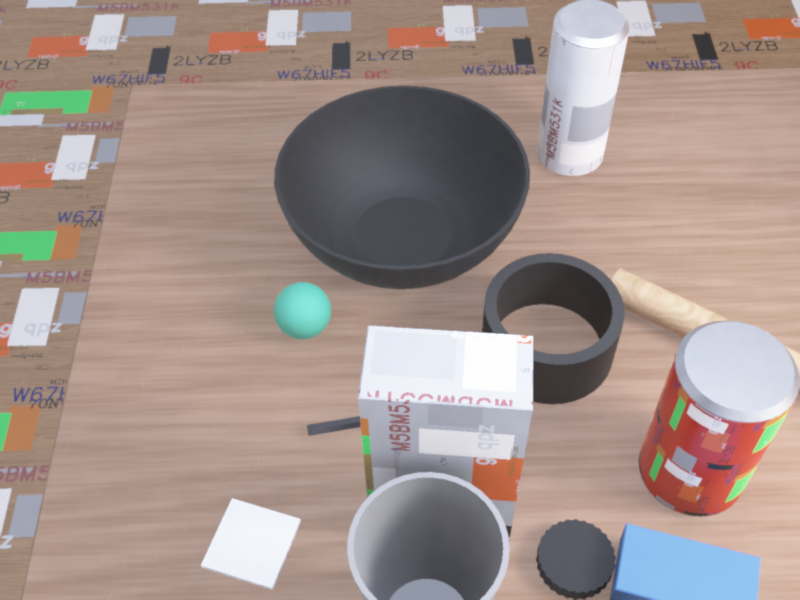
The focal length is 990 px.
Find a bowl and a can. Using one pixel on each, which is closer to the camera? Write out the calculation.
Bowl: pixel (402, 185), depth ≈ 78.0 cm
Can: pixel (716, 416), depth ≈ 52.3 cm
Comparison: 52.3 < 78.0
Closer to the camera: can
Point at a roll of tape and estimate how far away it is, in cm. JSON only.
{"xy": [568, 293], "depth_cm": 69.9}
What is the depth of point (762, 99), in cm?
84.4
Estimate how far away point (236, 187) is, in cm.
79.1
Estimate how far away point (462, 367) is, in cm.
48.5
